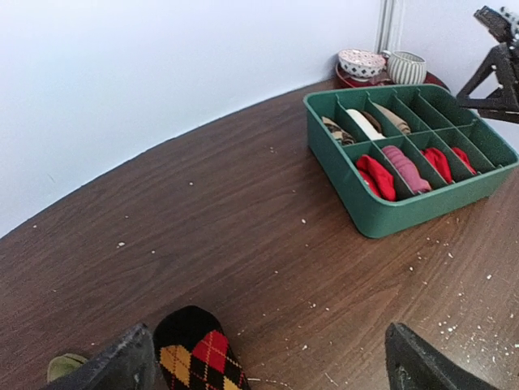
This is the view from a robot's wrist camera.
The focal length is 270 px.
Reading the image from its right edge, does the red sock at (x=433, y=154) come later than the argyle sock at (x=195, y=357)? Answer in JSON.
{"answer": "no"}
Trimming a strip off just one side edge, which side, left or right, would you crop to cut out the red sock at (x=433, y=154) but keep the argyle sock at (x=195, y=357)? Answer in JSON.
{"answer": "right"}
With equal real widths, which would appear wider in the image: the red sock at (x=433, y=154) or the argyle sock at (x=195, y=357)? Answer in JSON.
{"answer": "the argyle sock"}
